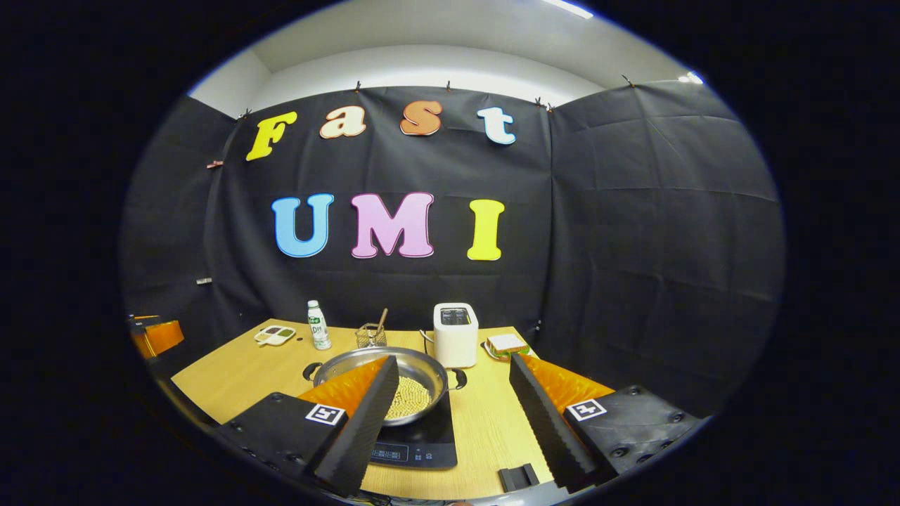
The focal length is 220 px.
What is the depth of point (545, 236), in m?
1.10
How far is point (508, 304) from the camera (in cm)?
110.4
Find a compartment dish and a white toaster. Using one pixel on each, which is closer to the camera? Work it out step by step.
Compartment dish: at (274, 335), depth ≈ 65.7 cm
White toaster: at (456, 333), depth ≈ 59.0 cm
Comparison: 59.0 < 65.7
Answer: white toaster
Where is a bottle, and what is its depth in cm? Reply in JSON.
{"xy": [318, 325], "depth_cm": 65.3}
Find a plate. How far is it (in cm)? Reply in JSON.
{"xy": [491, 351], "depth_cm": 68.9}
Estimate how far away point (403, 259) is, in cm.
100.1
